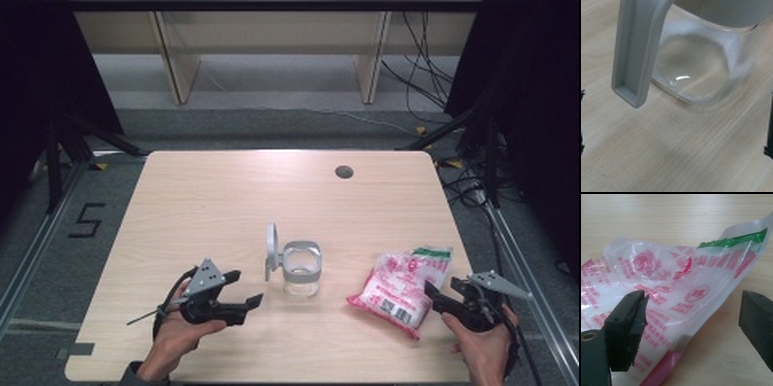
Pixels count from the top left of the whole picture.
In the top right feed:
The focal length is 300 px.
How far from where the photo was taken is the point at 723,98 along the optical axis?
20.7 cm

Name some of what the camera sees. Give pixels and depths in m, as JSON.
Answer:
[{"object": "jar", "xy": [705, 56], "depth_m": 0.233}]

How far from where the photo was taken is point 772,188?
0.572 ft

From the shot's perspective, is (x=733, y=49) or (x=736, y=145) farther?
(x=733, y=49)

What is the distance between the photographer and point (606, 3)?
26.0 centimetres

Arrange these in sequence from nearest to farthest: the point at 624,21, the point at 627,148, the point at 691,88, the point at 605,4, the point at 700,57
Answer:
the point at 624,21
the point at 627,148
the point at 691,88
the point at 700,57
the point at 605,4

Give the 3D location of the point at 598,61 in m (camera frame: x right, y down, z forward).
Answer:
(-0.057, -0.025, 0.213)

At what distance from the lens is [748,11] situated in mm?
144

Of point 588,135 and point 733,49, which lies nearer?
point 588,135

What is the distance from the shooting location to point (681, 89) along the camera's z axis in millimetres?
208

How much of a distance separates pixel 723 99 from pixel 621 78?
0.254 feet

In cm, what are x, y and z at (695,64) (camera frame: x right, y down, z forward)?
(1.4, -2.3, 22.6)

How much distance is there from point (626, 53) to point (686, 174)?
74 mm

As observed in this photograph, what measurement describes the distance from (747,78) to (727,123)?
0.047m

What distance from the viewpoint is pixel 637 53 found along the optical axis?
14.3cm

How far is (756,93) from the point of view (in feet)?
0.723

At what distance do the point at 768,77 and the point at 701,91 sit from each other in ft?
0.191

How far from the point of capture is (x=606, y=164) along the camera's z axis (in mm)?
164
